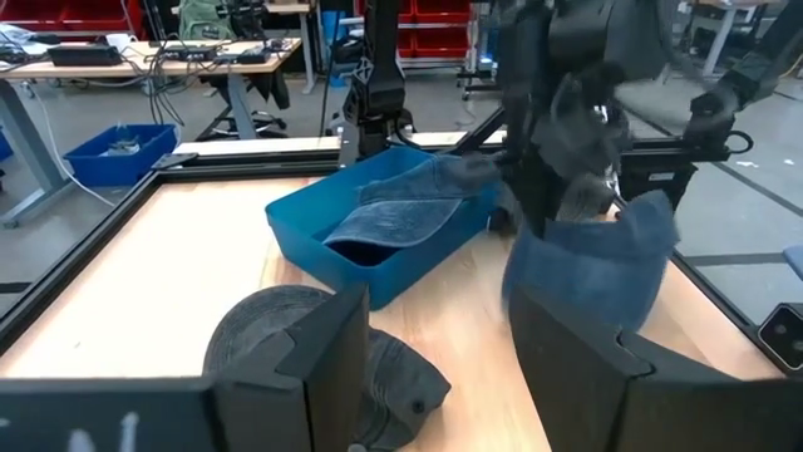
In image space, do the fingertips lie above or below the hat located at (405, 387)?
Above.
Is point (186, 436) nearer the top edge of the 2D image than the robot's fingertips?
Nope.
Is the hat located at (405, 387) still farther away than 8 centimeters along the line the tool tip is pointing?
Yep.
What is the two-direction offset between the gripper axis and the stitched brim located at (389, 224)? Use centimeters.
2.9 to the left / 9.6 down
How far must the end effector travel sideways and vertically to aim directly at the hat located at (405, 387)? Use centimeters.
1.0 to the left / 15.7 down
